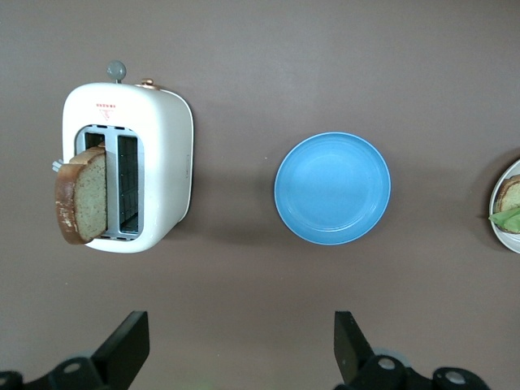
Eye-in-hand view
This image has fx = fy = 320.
[request] I need the width of the blue plate located at (331, 189). Round it.
[reply] 20 cm
[request] In this image, which is closer: the white toaster located at (167, 162) or the blue plate located at (331, 189)?
[reply] the white toaster
